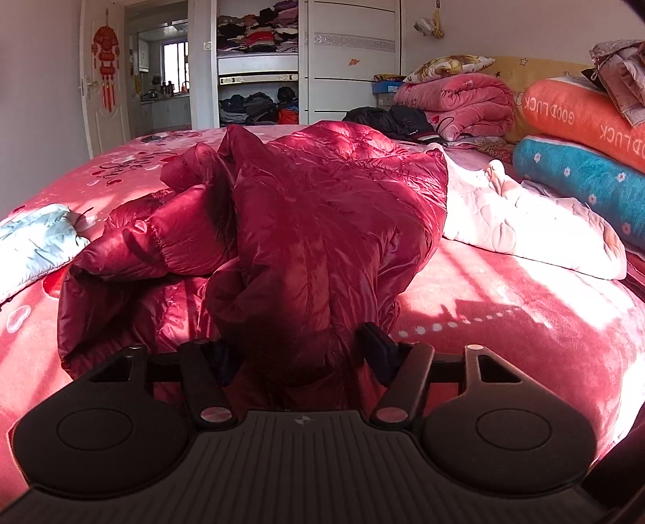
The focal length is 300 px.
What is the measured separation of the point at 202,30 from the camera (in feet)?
6.809

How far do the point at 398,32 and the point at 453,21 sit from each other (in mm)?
829

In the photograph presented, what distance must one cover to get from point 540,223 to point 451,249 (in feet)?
0.704

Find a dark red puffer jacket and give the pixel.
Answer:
(306, 225)

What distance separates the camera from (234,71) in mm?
2229

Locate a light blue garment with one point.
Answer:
(32, 246)

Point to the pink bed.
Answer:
(524, 322)

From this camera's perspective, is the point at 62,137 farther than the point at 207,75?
No

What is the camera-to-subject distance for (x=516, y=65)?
1056 mm

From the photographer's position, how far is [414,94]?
1329mm

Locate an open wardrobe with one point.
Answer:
(258, 59)

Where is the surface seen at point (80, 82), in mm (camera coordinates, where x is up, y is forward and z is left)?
(1526, 1693, 1967)

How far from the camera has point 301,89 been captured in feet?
7.756

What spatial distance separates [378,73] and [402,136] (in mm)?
1622

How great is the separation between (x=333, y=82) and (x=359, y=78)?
0.245 m

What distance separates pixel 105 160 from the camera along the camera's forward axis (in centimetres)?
92.2

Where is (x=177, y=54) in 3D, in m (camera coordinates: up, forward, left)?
(4.329, 4.859, 2.779)

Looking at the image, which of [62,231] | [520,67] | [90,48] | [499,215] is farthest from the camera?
[90,48]

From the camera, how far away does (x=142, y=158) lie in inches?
34.87

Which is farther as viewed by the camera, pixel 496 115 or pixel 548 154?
pixel 496 115

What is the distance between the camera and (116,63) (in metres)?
2.108
